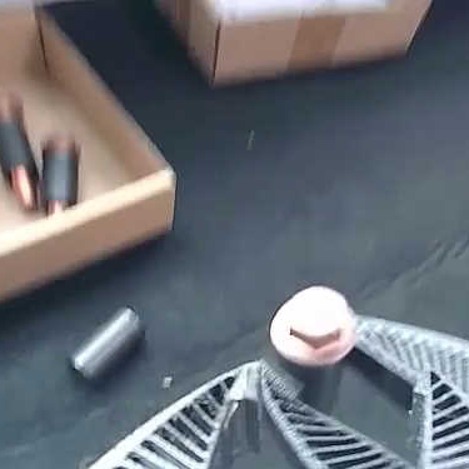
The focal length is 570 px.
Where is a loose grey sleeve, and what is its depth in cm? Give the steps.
Position in the image: (106, 344)
Edges: (79, 373), (139, 318)
Apparent span = sqrt((139 - 79)**2 + (373 - 318)**2) = 81 px
Actual span ~ 3.8 cm
Depth = focal length * actual span / apparent span = 570 * 3.8 / 81 = 26.7 cm
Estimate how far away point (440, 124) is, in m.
0.45
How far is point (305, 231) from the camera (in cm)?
35.0
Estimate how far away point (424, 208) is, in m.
0.40
